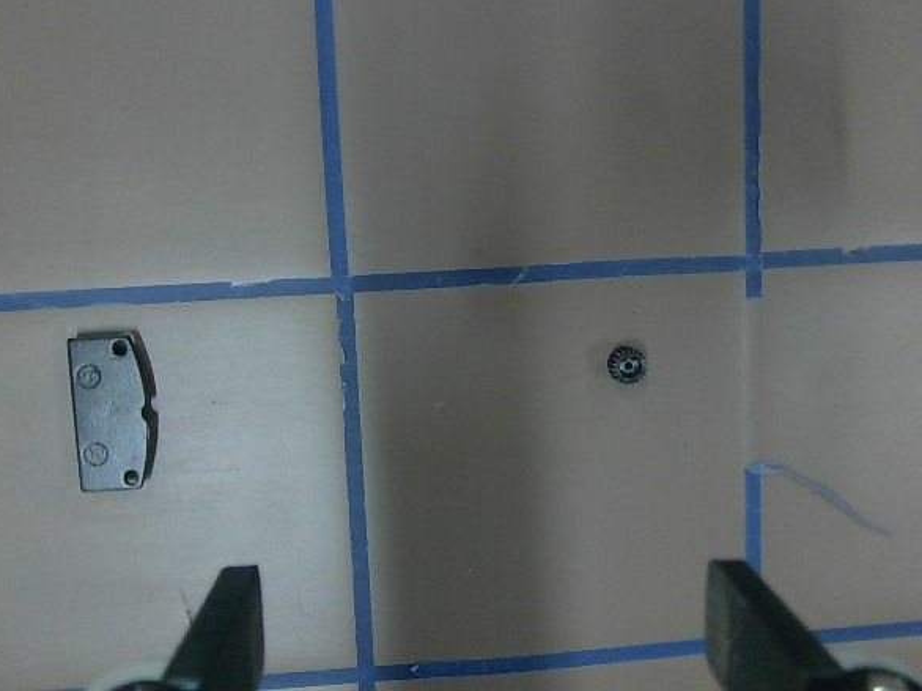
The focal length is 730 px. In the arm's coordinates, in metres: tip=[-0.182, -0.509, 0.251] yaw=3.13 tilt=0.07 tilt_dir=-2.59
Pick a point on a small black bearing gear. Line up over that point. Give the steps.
Small black bearing gear: at (626, 361)
Where the gripper would land: (420, 379)
Offset right in the image ≈ 0.122 m
Offset up in the image ≈ 0.007 m
Image right, in the arm's axes = (cos(yaw), sin(yaw)) = (cos(3.13), sin(3.13)) = (-1.000, 0.012)
Image up, in the arm's axes = (-sin(yaw), cos(yaw)) = (-0.012, -1.000)
Move = offset right * image right + offset up * image up = 0.122 * (-1.000, 0.012) + 0.007 * (-0.012, -1.000) = (-0.122, -0.006) m
Target = tip + move = (-0.182, -0.509) + (-0.122, -0.006) = (-0.304, -0.515) m
Distance to move = sqrt((-0.122)^2 + (-0.006)^2) = 0.122 m
Already lined up (within 0.02 m)? 0.122 >= 0.02, so no
